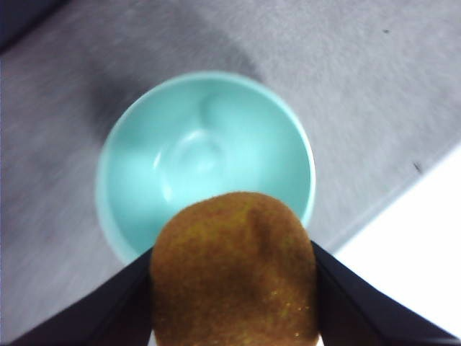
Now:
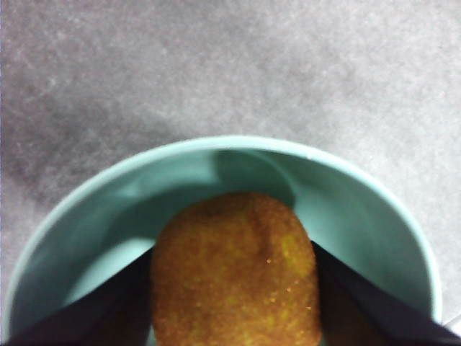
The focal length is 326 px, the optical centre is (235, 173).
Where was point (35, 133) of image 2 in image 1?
[97, 96]
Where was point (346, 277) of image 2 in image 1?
on the gripper
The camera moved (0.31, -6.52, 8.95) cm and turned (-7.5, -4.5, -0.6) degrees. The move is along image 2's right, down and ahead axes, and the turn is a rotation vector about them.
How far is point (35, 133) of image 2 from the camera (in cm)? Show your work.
Match in image 1: (97, 96)
Lens distortion: small
Without the rotation = (97, 96) rotated by (7.5, 4.5, 0.6) degrees = (122, 51)
Parallax in x = 122 - 35 = 87 px
Pixels from centre = 122 - 235 = -113 px
Depth = (focal length × move right - pixels from centre × move ahead) / parallax = (326 × 0.31 - (-113) × 8.95) / 87 = (101.06 - (-1011.35)) / 87 = 1112.41 / 87 = 12.8 cm
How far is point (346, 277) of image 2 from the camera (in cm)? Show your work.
Match in image 1: it moves with the camera, so can't triangulate
Estimated depth ≈ 9.3 cm
